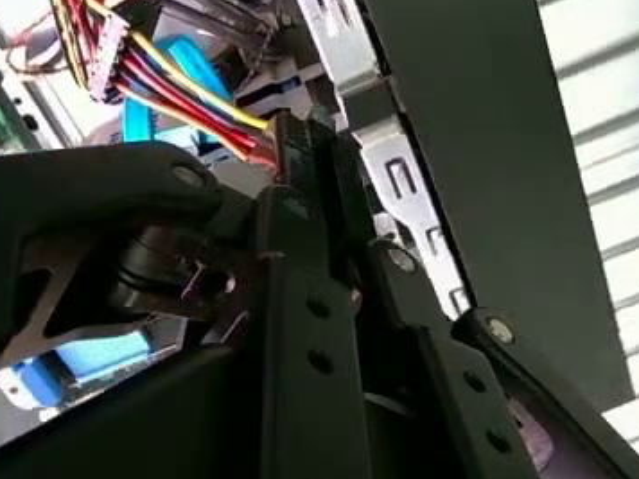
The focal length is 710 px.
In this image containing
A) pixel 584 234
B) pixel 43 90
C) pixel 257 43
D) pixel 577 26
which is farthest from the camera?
pixel 577 26

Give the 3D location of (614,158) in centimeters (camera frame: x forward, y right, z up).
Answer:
(39.2, 15.7, 4.4)

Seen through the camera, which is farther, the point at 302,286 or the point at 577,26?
the point at 577,26

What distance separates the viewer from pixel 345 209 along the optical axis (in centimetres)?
14.1

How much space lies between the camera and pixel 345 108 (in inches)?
6.78

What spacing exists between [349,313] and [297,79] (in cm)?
20.0

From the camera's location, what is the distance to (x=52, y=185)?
91 millimetres

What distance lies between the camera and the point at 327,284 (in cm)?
10.1

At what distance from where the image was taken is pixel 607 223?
41.2 centimetres

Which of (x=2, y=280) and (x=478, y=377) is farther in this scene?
(x=478, y=377)

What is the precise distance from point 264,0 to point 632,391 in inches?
6.90

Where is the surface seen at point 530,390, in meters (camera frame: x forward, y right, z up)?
(0.116, 0.033, -0.024)

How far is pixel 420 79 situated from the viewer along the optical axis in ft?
0.544

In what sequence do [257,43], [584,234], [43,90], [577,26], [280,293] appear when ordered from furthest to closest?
[577,26] → [43,90] → [257,43] → [584,234] → [280,293]

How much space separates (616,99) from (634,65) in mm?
18

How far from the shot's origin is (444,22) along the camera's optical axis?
15.9 centimetres

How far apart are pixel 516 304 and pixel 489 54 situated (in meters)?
0.073

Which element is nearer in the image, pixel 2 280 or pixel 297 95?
pixel 2 280

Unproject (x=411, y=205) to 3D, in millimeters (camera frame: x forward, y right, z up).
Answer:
(188, 24, 9)

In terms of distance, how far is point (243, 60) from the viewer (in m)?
0.293

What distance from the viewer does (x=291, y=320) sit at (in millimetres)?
88

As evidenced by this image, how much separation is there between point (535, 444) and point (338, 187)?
2.41 inches

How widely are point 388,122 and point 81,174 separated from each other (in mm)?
96
